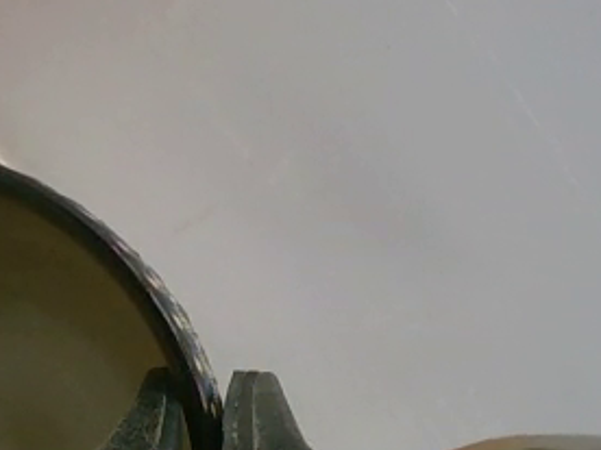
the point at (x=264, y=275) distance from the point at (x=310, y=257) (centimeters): 2.7
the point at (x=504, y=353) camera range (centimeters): 47.8
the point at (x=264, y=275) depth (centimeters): 47.1
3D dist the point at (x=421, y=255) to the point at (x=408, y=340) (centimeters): 5.0
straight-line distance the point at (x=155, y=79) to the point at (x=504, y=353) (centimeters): 24.0
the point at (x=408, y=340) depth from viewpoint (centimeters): 47.9
